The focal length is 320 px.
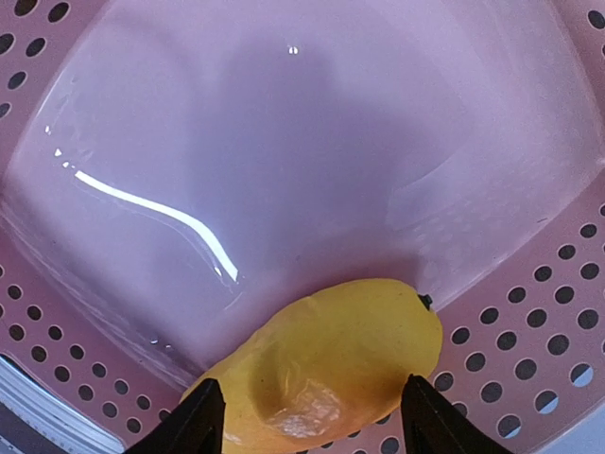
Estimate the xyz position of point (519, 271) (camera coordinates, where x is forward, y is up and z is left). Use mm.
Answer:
(111, -19, -87)

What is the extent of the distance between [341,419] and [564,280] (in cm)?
9.6

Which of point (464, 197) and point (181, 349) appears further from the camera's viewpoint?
point (181, 349)

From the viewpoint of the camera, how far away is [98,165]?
10.9 centimetres

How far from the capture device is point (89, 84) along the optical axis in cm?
9.6

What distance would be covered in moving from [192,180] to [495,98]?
0.12 meters

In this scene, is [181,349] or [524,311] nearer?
[524,311]

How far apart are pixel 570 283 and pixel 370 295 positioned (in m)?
0.08

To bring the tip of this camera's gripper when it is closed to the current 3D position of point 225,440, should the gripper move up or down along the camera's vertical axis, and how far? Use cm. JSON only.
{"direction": "down", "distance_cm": 2.6}

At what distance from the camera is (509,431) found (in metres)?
0.07

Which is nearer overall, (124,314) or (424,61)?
(424,61)

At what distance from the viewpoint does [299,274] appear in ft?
0.42

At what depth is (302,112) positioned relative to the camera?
0.342 ft

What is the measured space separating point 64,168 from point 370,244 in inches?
5.23

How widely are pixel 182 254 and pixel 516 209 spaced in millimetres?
143

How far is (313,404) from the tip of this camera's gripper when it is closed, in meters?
0.003

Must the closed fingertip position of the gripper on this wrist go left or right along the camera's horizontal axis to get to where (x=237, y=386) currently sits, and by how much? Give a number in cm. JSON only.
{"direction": "left", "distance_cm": 2.6}

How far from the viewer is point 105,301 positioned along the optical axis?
0.14 meters

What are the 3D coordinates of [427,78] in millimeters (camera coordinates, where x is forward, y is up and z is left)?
(99, 52, -42)

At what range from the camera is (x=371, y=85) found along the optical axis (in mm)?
101

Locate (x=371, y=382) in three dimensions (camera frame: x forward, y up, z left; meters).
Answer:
(0.091, -0.049, -0.020)

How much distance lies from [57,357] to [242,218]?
0.383ft

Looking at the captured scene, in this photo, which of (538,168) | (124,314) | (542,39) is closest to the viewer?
(542,39)

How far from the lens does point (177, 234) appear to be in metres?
0.12

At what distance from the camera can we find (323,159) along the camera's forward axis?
0.11 metres

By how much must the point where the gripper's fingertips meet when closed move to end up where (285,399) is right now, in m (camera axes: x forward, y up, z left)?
(0.000, -0.001, 0.009)

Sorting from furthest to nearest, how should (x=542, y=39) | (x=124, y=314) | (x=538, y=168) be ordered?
1. (x=124, y=314)
2. (x=538, y=168)
3. (x=542, y=39)
